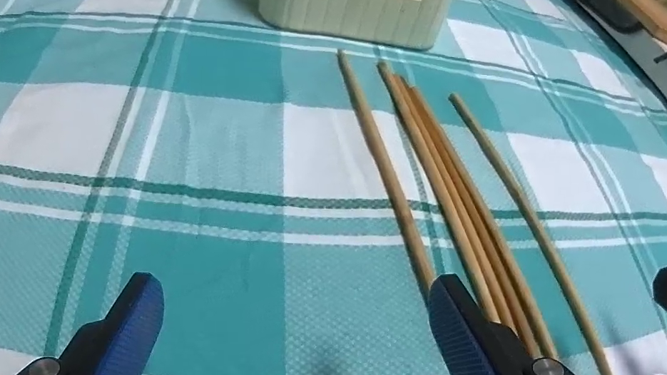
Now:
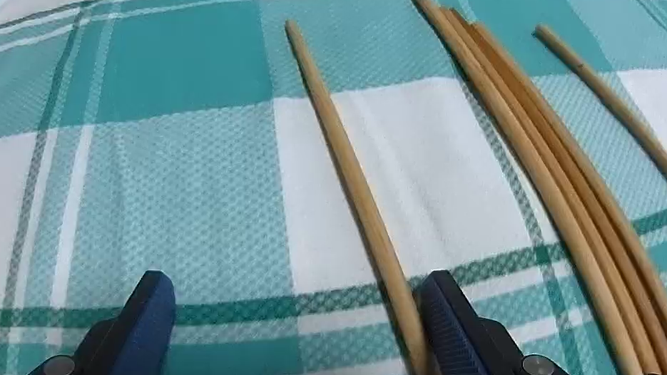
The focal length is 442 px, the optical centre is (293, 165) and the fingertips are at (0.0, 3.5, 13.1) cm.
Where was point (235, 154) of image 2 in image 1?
[257, 126]
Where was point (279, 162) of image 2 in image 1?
[283, 135]
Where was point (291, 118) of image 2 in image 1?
[292, 115]
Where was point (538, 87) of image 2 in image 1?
[444, 129]
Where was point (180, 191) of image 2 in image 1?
[223, 139]
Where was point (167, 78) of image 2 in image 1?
[219, 78]
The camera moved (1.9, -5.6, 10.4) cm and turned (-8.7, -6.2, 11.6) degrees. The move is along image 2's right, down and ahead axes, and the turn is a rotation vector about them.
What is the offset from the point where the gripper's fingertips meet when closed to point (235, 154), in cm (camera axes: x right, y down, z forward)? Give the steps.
Match in image 1: (257, 126)
Lens distortion: small
With the camera's turn undone = (257, 126) rotated by (8.7, 6.2, -11.6) degrees = (290, 61)
Shift in y = 61 − 154 = -93 px
Pixels from centre = 61 − 165 = -104 px
Depth = (focal length × move down − pixels from centre × move ahead) ÷ shift = (442 × (-5.6) − (-104) × 10.4) ÷ (-93) = (-2475.2 − (-1081.6)) ÷ (-93) = -1393.6 ÷ (-93) = 15.0 cm
Right of the camera = (x − centre x) × depth ÷ focal length = (235 − 293) × 15.0 ÷ 442 = -2.0 cm
Down from the camera = (y − centre y) × depth ÷ focal length = (154 − 165) × 15.0 ÷ 442 = -0.4 cm
Offset = (right, down, depth) − fingertips = (-2.0, -0.4, 15.0) − (0.0, 3.5, 13.1) = (-2.0, -3.9, 1.9) cm
Between the fingers? no
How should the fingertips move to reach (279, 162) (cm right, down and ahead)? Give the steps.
Match in image 1: (283, 135)
Lens distortion: small
With the camera's turn undone = (283, 135) rotated by (8.7, 6.2, -11.6) degrees = (318, 64)
Shift in y = 64 − 162 = -98 px
Pixels from centre = 64 − 165 = -101 px
Depth = (focal length × move down − pixels from centre × move ahead) ÷ shift = (442 × (-5.6) − (-101) × 10.4) ÷ (-98) = (-2475.2 − (-1050.4)) ÷ (-98) = -1424.8 ÷ (-98) = 14.5 cm
Right of the camera = (x − centre x) × depth ÷ focal length = (279 − 293) × 14.5 ÷ 442 = -0.5 cm
Down from the camera = (y − centre y) × depth ÷ focal length = (162 − 165) × 14.5 ÷ 442 = -0.1 cm
Offset = (right, down, depth) − fingertips = (-0.5, -0.1, 14.5) − (0.0, 3.5, 13.1) = (-0.5, -3.6, 1.4) cm
Between the fingers? no
